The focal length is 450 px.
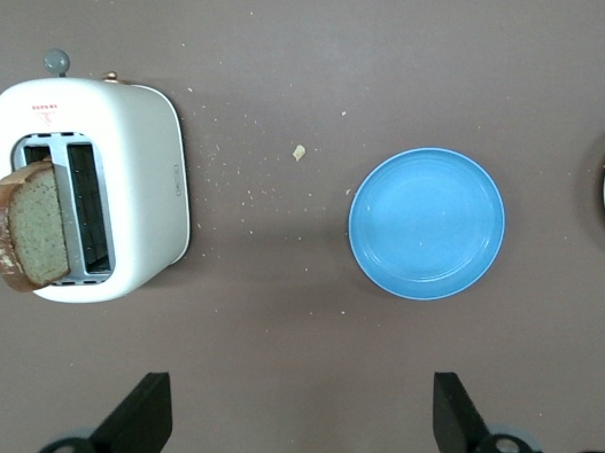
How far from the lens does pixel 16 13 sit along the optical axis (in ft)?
1.856

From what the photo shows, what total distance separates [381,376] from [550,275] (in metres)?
0.273

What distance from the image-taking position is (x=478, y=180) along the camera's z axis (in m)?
0.549

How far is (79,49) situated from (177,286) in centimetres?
32.9

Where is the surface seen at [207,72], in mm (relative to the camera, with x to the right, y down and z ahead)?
(-119, -194, 562)

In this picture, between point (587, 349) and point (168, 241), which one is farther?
point (587, 349)

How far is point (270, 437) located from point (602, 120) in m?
0.633

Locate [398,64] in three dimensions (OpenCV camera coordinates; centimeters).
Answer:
(12.0, -20.2, 54.0)

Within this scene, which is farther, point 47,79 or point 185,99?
point 185,99

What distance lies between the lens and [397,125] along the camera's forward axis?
0.557 m

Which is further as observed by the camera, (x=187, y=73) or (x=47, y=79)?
(x=187, y=73)

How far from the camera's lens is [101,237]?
49.6 cm

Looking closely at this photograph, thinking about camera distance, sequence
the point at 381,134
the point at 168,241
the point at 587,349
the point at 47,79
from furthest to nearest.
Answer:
the point at 587,349 → the point at 381,134 → the point at 168,241 → the point at 47,79

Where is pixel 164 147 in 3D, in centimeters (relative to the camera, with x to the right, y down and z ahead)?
(-15.7, -9.1, 51.9)

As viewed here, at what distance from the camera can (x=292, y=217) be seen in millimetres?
594

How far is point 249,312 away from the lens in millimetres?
629

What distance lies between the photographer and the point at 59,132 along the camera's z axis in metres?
0.431

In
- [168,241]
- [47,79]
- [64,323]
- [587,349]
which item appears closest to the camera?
[47,79]

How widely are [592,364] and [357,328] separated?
1.111 ft

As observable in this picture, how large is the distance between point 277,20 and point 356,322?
0.410 m

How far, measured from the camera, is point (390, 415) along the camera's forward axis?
64.7 centimetres

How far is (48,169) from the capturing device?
1.420 ft

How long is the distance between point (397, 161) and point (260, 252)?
22.0 cm
